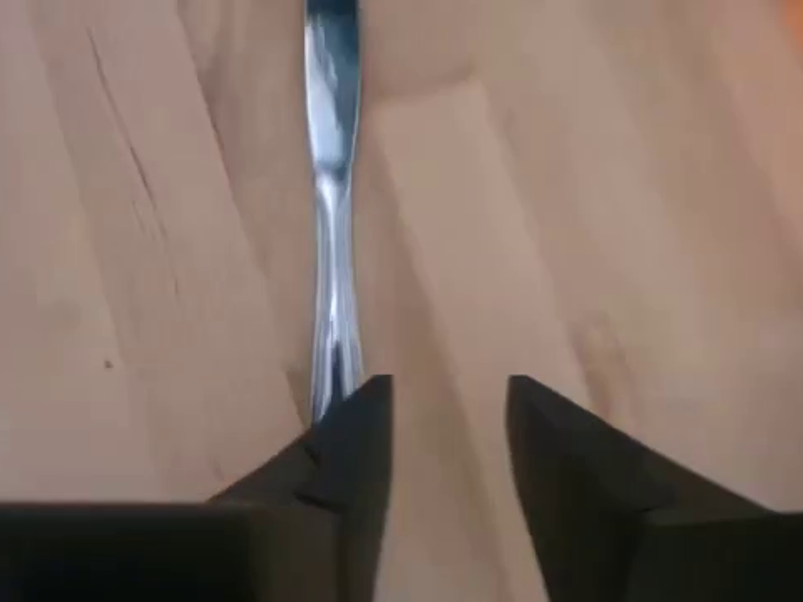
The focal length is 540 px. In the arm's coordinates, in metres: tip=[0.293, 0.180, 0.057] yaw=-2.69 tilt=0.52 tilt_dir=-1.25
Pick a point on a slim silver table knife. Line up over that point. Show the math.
Slim silver table knife: at (335, 203)
Spot straight below the gripper: (422, 392)
Gap right in the image ≈ -0.030 m
Gap up in the image ≈ 0.064 m
Image right, in the arm's axes = (cos(yaw), sin(yaw)) = (cos(-2.69), sin(-2.69)) = (-0.900, -0.436)
Image up, in the arm's axes = (-sin(yaw), cos(yaw)) = (0.436, -0.900)
Move = gap right · image right + gap up · image up = -0.030 · (-0.900, -0.436) + 0.064 · (0.436, -0.900) = (0.055, -0.045) m
Goal = tip + move = (0.293, 0.180) + (0.055, -0.045) = (0.348, 0.135) m
Distance to move = √(0.055² + (-0.045)²) = 0.071 m
Lined up to begin with (within 0.02 m)? 0.071 ≥ 0.02, so no
